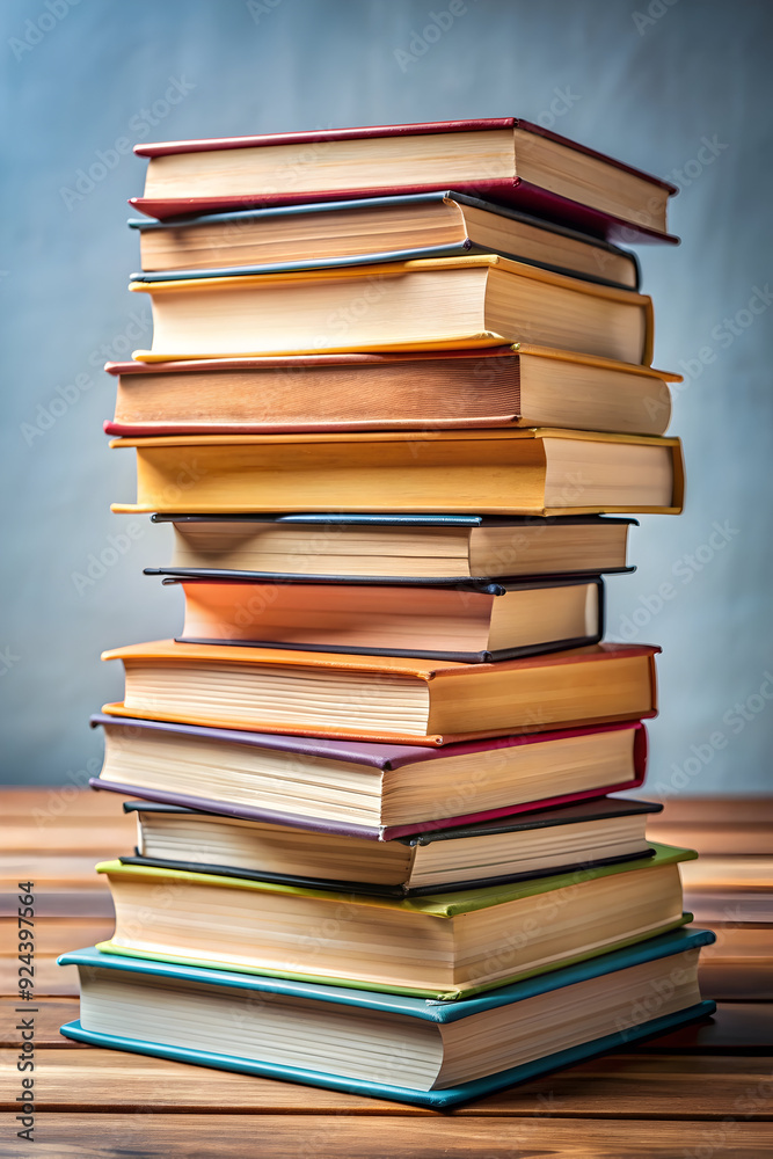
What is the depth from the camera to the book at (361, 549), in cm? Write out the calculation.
Opposite edges: (176, 546), (626, 546)
Actual size across the view ≈ 19.2 cm
Size in the image = 626 - 176 = 450 px
Focal length ≈ 3560 px
Distance from the camera = focal length · actual size / size in the image = 3560 · 19.2 / 450 = 151.9 cm
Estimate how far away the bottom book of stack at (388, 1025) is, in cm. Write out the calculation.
Opposite edges: (61, 1033), (714, 1012)
Actual size across the view ≈ 27.2 cm
Size in the image = √((714 - 61)² + (1033 - 1012)²) = 653 px
Distance from the camera = focal length · actual size / size in the image = 3560 · 27.2 / 653 = 148.3 cm
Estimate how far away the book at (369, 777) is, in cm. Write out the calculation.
Opposite edges: (102, 774), (642, 784)
Actual size across the view ≈ 22.7 cm
Size in the image = √((642 - 102)² + (784 - 774)²) = 540 px
Distance from the camera = focal length · actual size / size in the image = 3560 · 22.7 / 540 = 149.7 cm
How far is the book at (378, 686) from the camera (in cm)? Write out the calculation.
Opposite edges: (125, 693), (658, 696)
Actual size across the view ≈ 22.6 cm
Size in the image = √((658 - 125)² + (696 - 693)²) = 533 px
Distance from the camera = focal length · actual size / size in the image = 3560 · 22.6 / 533 = 150.9 cm
